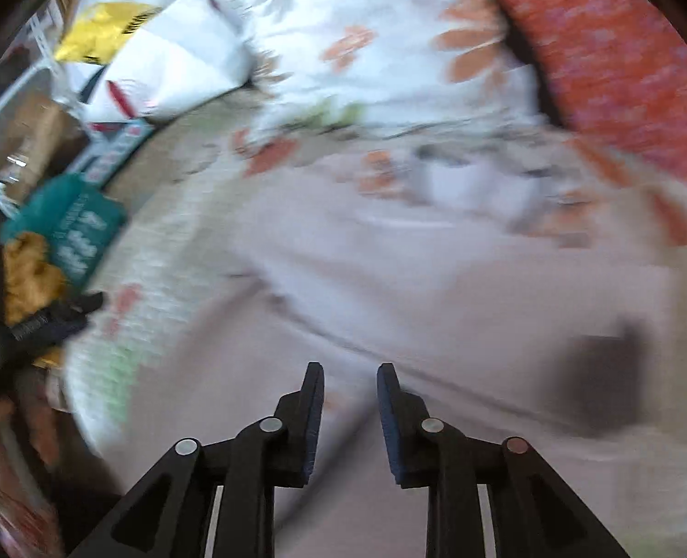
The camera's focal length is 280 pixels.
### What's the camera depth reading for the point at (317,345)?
20.4 centimetres

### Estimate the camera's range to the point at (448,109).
27.8 centimetres

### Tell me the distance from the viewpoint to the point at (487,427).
13.2 centimetres

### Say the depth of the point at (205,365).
22.6 centimetres

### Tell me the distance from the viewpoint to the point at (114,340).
27.7 centimetres

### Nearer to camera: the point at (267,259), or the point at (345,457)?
The point at (345,457)

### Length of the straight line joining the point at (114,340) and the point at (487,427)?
41.7 centimetres

